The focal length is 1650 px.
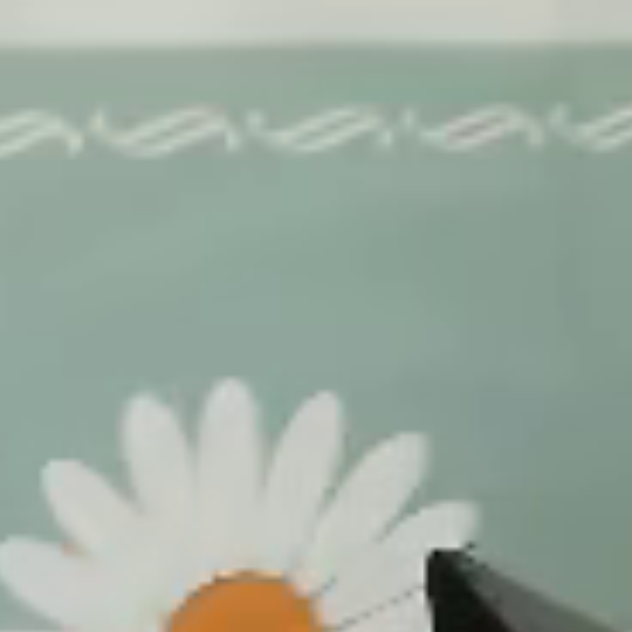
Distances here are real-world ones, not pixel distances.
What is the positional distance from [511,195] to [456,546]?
0.261ft

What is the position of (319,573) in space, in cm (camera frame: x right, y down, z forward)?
(0.1, 5.6, 36.1)

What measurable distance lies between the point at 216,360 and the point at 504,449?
0.227 feet

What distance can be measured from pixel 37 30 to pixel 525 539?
0.156 m

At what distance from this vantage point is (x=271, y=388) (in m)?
0.360

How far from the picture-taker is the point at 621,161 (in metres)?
0.387

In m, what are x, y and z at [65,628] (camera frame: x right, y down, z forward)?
(-0.052, 0.066, 0.343)

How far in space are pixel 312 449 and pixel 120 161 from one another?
2.97 inches

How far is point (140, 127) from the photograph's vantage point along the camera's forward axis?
13.91 inches

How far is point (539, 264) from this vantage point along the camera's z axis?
0.380 meters

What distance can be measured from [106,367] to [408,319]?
69 mm

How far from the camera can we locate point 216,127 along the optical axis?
358 mm

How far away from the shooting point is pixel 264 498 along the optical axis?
0.358 m

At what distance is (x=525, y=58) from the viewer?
0.381m

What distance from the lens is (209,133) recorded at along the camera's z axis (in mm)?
358

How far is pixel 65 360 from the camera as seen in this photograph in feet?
1.136

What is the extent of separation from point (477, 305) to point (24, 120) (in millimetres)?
109

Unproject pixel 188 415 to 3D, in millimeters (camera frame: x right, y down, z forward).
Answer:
(-27, 21, 354)
